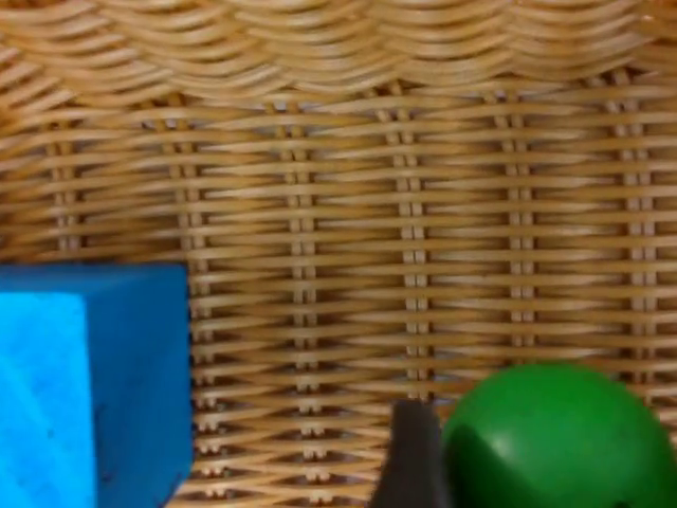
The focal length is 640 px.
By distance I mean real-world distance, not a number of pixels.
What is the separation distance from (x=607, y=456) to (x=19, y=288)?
0.101 m

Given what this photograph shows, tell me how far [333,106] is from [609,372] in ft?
0.293

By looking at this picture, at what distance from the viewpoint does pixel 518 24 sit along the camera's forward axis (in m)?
0.127

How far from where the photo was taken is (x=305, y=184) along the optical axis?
0.153 m

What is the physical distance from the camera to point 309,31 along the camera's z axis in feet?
0.428

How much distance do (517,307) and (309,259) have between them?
0.050m

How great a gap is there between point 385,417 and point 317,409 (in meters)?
0.017

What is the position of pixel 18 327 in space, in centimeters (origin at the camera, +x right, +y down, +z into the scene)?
(-5.3, 0.9, 10.8)

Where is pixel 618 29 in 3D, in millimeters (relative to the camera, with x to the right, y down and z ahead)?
(56, -48, 130)

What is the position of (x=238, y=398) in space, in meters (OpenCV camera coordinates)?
(-0.024, 0.031, 0.158)

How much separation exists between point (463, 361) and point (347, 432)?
34 millimetres

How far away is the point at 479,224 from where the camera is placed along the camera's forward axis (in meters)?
0.152

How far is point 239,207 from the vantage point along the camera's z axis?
0.155 m

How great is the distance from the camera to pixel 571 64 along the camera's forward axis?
0.453ft

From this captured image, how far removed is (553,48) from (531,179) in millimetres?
29

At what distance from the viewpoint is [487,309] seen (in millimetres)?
152

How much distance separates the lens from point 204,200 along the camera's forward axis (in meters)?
0.156

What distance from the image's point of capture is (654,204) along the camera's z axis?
5.87 inches
